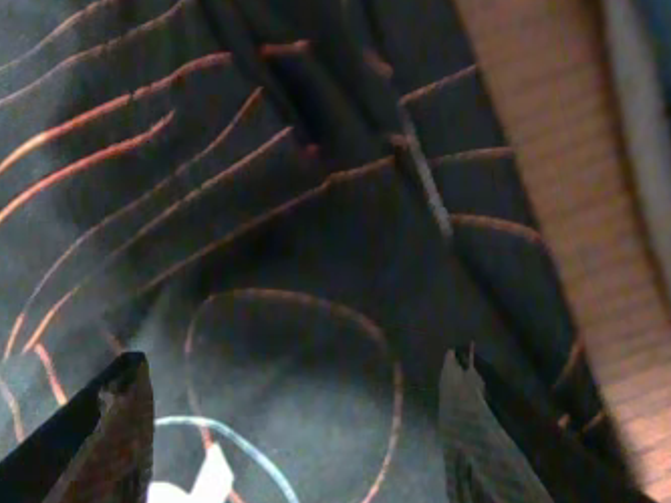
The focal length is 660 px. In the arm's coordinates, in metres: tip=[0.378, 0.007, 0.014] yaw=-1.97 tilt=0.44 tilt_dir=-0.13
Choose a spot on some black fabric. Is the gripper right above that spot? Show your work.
Black fabric: pixel (77, 125)
Spot straight below the gripper: (308, 353)
Offset right in the image: about -0.043 m
Offset up in the image: about 0.043 m
Image right, in the arm's axes = (cos(yaw), sin(yaw)) = (cos(-1.97), sin(-1.97)) = (-0.389, -0.921)
Image up, in the arm's axes = (-sin(yaw), cos(yaw)) = (0.921, -0.389)
Move = offset right * image right + offset up * image up = -0.043 * (-0.389, -0.921) + 0.043 * (0.921, -0.389) = (0.056, 0.023) m
Target = tip + move = (0.378, 0.007) + (0.056, 0.023) = (0.434, 0.030) m
Length of the move = sqrt(0.056^2 + 0.023^2) = 0.061 m
Lined up (within 0.02 m)? 0.061 >= 0.02, so no
